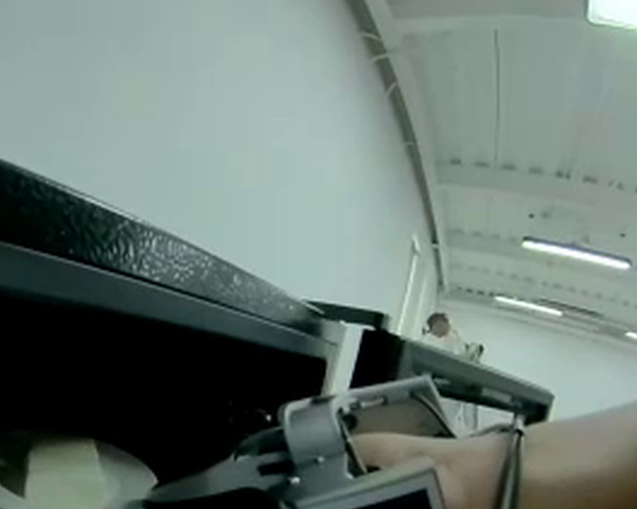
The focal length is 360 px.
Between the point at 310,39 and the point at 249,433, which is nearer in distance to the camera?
the point at 249,433

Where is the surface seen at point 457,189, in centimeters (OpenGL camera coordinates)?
(132.4, 62.7, -377.5)

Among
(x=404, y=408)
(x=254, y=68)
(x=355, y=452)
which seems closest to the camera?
(x=355, y=452)

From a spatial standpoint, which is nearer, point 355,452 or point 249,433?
point 355,452

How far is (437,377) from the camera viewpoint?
34.1 centimetres

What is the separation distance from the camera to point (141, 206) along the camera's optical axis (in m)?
0.71

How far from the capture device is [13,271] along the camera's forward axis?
0.07 metres

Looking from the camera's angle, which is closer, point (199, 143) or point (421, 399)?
point (421, 399)

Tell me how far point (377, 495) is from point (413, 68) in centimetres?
277.0

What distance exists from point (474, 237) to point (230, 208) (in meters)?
4.30

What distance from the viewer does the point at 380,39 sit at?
2112 millimetres

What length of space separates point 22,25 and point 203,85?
47.4 centimetres

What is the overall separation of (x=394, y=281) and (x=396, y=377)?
305.9 cm

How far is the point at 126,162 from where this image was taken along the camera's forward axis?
665mm

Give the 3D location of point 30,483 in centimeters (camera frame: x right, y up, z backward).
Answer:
(-16.8, -14.1, -14.5)

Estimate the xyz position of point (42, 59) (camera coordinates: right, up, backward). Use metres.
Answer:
(-0.411, 0.361, -0.476)

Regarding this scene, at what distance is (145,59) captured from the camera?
700mm

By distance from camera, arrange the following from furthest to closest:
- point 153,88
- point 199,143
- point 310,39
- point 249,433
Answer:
point 310,39 > point 199,143 > point 153,88 > point 249,433

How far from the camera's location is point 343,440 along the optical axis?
0.553ft

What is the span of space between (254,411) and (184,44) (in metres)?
0.85

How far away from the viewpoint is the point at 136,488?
0.20m

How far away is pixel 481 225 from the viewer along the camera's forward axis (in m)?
4.49

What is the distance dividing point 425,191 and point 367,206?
75.31 inches
